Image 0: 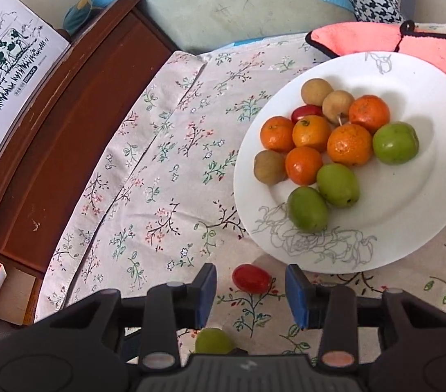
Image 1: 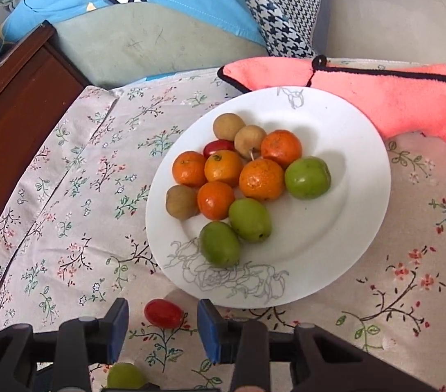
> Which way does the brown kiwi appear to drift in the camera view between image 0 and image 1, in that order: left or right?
left
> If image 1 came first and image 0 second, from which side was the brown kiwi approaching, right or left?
left
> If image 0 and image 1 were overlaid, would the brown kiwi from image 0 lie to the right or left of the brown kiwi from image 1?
right
